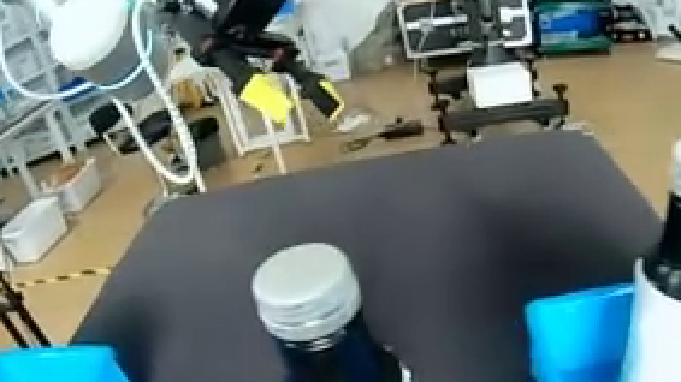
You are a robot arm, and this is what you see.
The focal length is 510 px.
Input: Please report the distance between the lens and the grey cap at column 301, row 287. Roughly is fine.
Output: 19 centimeters.
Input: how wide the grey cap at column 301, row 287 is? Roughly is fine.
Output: 4 centimeters.
